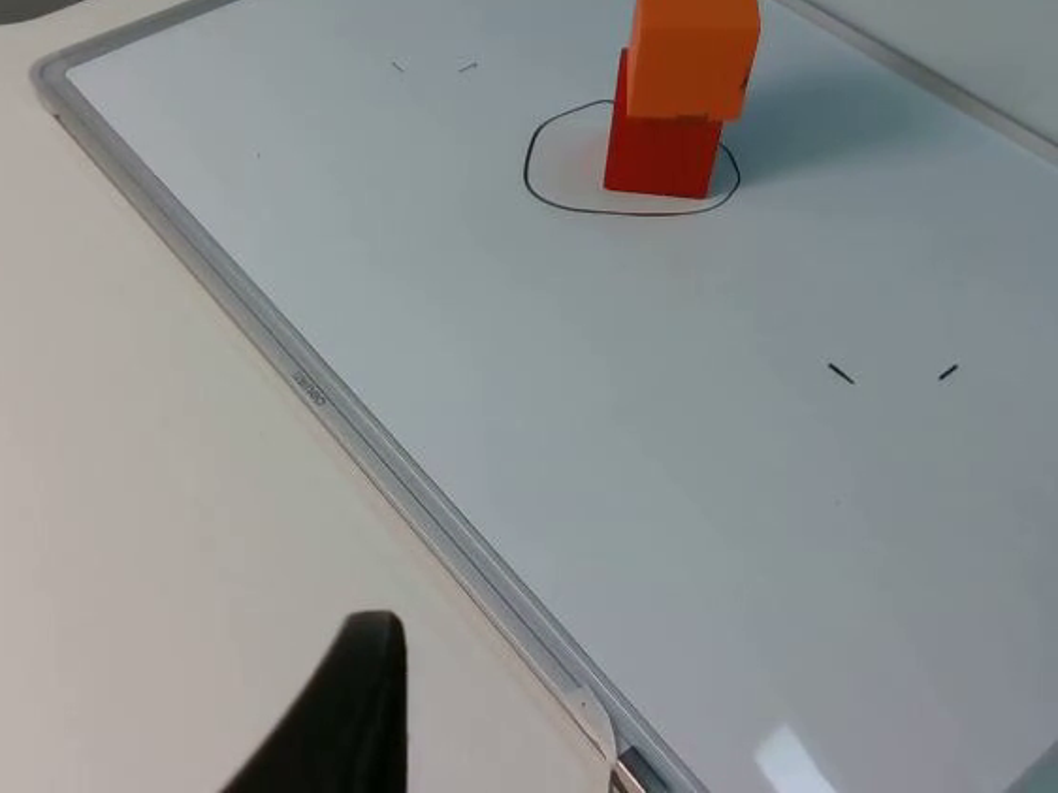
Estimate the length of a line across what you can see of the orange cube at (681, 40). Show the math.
Physical span ≈ 5.2 cm
Endpoints: (631, 39), (755, 43)
Span in pixels = √((755 − 631)² + (43 − 39)²) = 124 px
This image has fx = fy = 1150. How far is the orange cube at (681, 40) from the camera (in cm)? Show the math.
Distance from the camera = focal length × physical span ÷ span in pixels = 1150 × 5.2 ÷ 124 = 48.2 cm
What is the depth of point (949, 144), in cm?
60.0
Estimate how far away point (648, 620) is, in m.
0.424
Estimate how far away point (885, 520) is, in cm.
45.0
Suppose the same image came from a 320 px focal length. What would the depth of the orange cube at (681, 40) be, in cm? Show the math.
Distance from the camera = focal length × physical span ÷ span in pixels = 320 × 5.2 ÷ 124 = 13.4 cm
